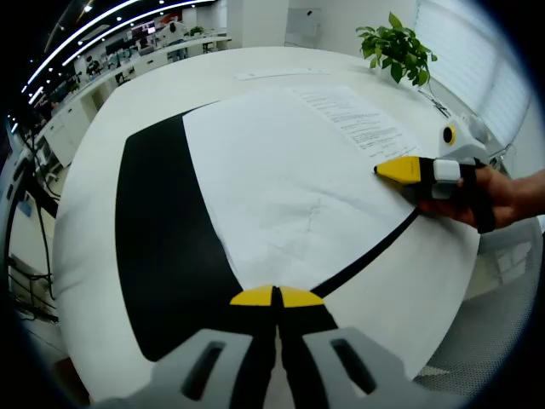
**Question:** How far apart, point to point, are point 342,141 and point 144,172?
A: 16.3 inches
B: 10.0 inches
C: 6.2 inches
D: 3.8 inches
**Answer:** B

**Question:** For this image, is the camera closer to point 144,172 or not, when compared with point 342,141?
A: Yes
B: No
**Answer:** A

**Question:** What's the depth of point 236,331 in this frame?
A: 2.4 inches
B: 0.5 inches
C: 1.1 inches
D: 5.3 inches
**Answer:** A

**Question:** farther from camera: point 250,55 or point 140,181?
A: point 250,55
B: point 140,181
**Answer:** A

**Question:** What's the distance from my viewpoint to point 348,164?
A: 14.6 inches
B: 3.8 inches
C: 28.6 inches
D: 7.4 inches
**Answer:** D

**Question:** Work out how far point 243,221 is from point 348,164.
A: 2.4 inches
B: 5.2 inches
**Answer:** B

